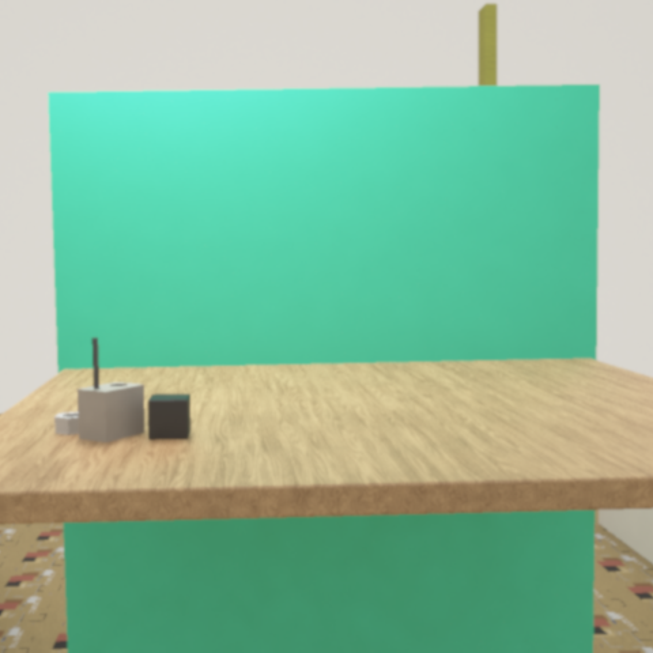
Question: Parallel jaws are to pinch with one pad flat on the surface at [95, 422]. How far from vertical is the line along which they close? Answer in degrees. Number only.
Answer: 90

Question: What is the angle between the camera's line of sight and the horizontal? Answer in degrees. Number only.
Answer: 5

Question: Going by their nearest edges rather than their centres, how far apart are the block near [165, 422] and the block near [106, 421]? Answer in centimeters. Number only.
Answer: 0.9

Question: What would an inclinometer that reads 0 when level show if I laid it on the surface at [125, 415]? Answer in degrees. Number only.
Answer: 90

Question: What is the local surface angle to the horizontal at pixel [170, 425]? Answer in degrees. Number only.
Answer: 90

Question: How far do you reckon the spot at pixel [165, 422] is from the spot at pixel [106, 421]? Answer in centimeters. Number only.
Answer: 6.6

